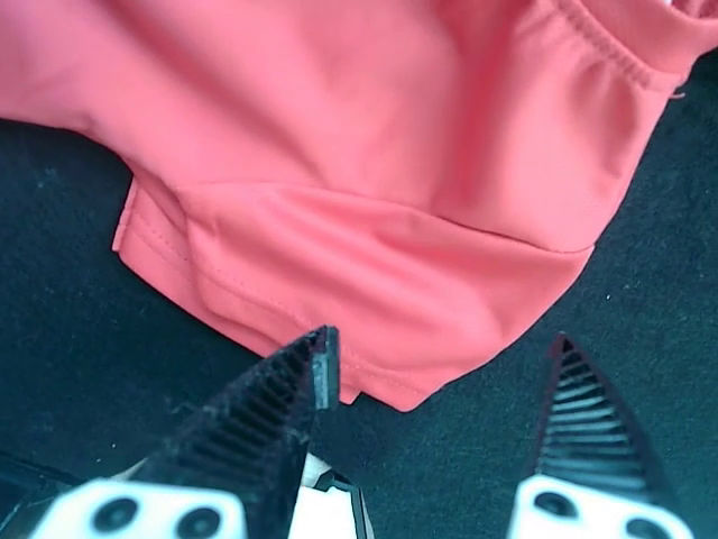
Q: the depth at the surface at x=129, y=282 in cm? No need to be exact.
A: 20 cm
Q: checking depth order, the surface at x=364, y=362 or the surface at x=120, y=520 nearer the camera?
A: the surface at x=120, y=520
Q: What's the depth of the surface at x=198, y=425 in this frame in cm? No need to be exact.
A: 9 cm
Q: Where along the depth axis is the surface at x=543, y=204, counting from the camera in cm? No need to be exact.
A: 16 cm
Q: how far the surface at x=364, y=362 from the surface at x=573, y=285
(in cm) No need to be exact.
A: 9 cm
Q: camera to the surface at x=53, y=413 distance pls
(in cm) No need to be exact.
A: 21 cm
